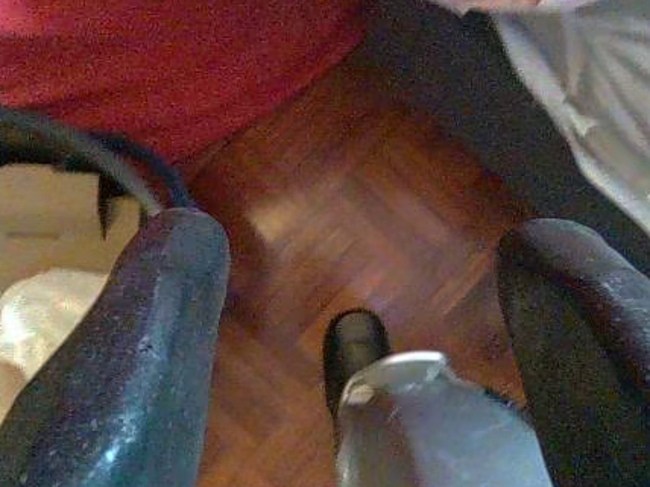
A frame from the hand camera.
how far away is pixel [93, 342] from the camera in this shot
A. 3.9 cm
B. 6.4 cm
B.
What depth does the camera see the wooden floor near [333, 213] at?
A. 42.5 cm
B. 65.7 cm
B.
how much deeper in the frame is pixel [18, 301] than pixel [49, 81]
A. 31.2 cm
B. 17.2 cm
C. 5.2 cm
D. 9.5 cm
D.
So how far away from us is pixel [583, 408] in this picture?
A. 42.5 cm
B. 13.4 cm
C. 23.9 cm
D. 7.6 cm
D.
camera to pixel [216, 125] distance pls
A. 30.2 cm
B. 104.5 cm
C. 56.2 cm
C.
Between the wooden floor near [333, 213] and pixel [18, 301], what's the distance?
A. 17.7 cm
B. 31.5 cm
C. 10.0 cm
B.
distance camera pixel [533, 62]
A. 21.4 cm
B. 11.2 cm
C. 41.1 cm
C.
